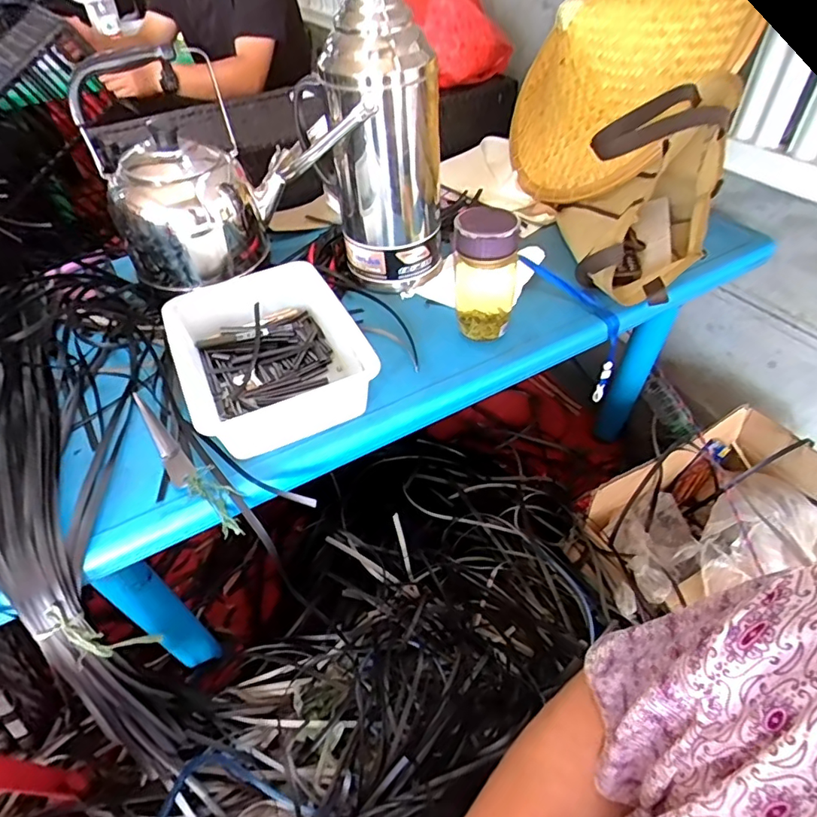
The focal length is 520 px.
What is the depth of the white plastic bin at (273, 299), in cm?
66.6
